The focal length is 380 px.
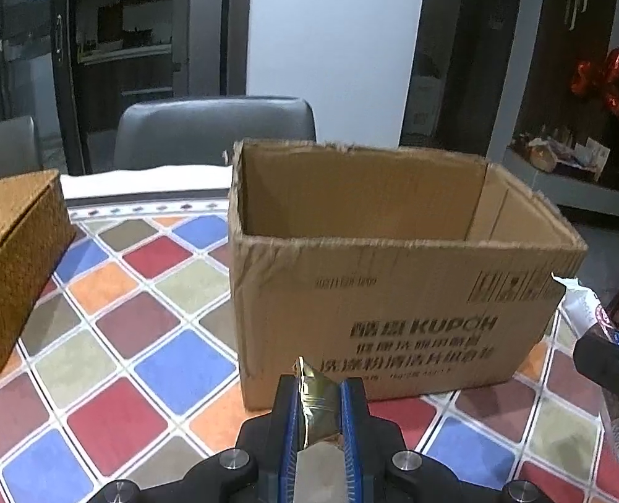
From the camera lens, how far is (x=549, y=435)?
247 mm

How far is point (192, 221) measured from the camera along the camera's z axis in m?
0.482

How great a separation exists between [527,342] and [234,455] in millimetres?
262

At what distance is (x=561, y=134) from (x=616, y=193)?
588mm

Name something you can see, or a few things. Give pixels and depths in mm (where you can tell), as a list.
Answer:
- open cardboard box (387, 317): 215 mm
- small gold foil snack packet (313, 408)

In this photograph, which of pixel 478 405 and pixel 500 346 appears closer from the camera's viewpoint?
pixel 500 346

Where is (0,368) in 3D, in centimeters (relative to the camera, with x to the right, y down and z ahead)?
(-29.1, 9.9, 25.6)

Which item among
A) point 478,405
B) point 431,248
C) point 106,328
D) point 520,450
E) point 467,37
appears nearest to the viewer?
point 431,248

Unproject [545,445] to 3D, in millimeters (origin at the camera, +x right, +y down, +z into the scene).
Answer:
(196, 155, 239)

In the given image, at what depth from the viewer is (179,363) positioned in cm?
29.5

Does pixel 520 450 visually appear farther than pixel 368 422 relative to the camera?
Yes

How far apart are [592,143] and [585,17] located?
895mm

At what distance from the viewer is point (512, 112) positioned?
2203mm

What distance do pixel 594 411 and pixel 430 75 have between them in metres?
3.574

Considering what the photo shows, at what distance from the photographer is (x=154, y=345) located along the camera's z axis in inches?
12.12

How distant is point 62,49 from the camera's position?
43.38 inches

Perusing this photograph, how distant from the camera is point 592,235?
2196 mm

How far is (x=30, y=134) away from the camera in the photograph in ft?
2.120
